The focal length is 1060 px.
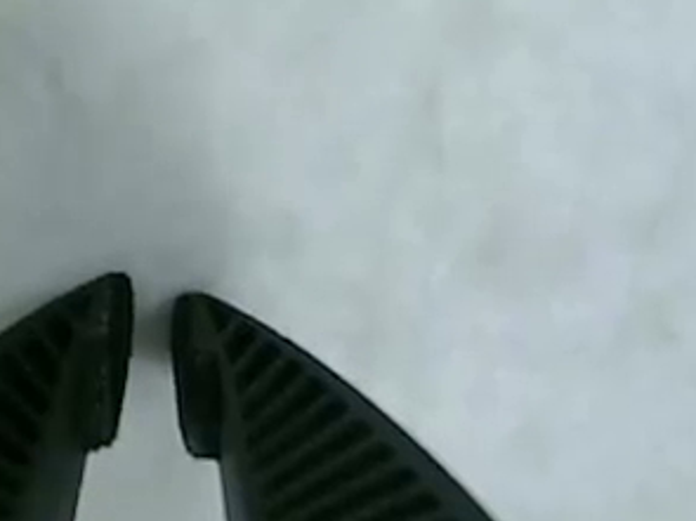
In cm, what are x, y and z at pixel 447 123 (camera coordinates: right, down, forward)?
(1.3, -1.8, 14.4)

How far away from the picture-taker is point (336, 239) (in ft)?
0.482

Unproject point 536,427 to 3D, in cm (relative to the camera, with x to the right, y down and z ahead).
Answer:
(2.8, 2.5, 16.6)

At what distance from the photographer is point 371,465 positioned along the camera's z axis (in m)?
0.102

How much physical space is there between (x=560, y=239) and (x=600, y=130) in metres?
0.016

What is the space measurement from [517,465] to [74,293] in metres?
0.076

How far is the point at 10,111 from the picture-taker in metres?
0.131

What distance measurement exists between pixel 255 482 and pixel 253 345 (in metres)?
0.022

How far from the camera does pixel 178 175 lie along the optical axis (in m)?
0.138

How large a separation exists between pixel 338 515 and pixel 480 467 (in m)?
0.074

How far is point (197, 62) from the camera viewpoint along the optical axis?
0.133 m

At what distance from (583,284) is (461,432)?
0.094 feet

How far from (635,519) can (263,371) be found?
3.36 inches

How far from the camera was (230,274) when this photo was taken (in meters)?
0.145

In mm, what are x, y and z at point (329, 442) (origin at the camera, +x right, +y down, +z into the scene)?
(-2, 18, 105)

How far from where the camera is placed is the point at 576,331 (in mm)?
161

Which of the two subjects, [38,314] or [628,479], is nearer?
[38,314]

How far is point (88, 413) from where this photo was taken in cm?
11.6

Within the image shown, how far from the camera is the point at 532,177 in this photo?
0.150m
